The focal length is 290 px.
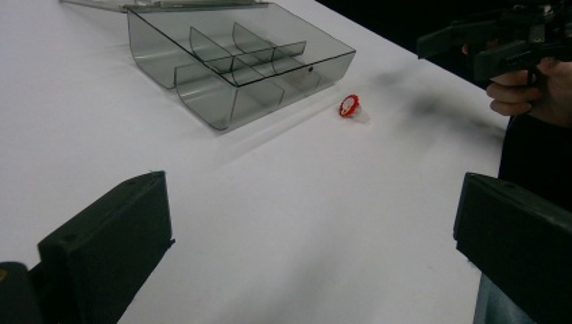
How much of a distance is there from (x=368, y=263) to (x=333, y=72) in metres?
0.204

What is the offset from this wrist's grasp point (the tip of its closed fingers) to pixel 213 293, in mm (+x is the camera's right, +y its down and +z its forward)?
(-44, 55, 26)

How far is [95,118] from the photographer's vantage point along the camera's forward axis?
19.6 centimetres

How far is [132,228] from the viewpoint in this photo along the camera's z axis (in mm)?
65

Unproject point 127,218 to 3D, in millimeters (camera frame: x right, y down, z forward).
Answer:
(-34, 12, 63)

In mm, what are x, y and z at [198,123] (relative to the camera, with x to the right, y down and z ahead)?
(-66, -29, 222)

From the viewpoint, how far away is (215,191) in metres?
0.183

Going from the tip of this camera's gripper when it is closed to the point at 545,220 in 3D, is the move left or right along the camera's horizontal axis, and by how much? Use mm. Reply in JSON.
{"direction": "right", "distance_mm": 51}

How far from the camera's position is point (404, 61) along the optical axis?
47.8cm

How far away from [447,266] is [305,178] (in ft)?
0.366

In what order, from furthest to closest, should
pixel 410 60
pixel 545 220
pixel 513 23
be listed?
pixel 410 60, pixel 513 23, pixel 545 220

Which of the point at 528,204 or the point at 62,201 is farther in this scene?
the point at 62,201

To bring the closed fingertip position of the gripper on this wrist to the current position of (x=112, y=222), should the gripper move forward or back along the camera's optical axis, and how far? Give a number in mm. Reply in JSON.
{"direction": "back", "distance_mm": 55}

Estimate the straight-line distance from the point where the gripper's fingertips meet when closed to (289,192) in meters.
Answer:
0.088

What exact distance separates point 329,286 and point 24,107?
0.217 m

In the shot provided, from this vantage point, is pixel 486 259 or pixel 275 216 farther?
pixel 275 216

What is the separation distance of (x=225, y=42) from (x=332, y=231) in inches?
9.64

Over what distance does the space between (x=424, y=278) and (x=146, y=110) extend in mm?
223

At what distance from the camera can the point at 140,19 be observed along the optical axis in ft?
0.721

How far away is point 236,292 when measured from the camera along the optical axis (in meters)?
0.143

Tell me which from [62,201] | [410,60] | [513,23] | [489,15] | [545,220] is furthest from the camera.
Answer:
[410,60]

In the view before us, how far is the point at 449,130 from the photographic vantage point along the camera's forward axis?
13.65 inches

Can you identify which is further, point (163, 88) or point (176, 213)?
point (163, 88)

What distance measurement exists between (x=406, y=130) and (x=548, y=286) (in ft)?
0.863

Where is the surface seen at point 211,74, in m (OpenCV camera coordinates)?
(-0.051, -0.059, 0.199)

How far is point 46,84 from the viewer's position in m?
0.204

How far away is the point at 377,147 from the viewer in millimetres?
273
